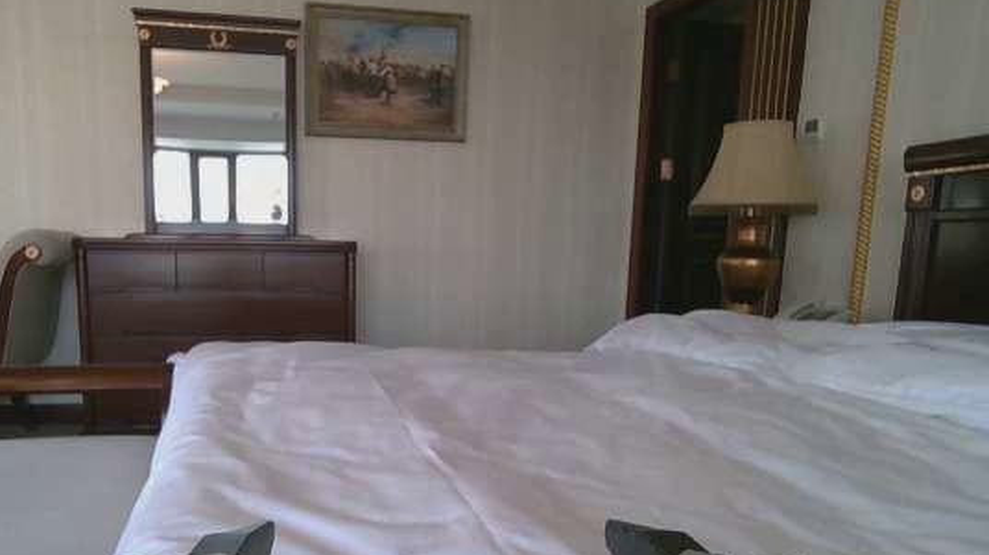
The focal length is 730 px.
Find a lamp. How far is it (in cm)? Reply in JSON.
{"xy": [757, 183], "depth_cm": 249.4}
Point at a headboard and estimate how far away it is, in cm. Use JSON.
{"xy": [945, 240], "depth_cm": 211.6}
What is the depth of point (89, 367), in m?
1.614
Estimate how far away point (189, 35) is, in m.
3.250
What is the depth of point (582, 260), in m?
3.900
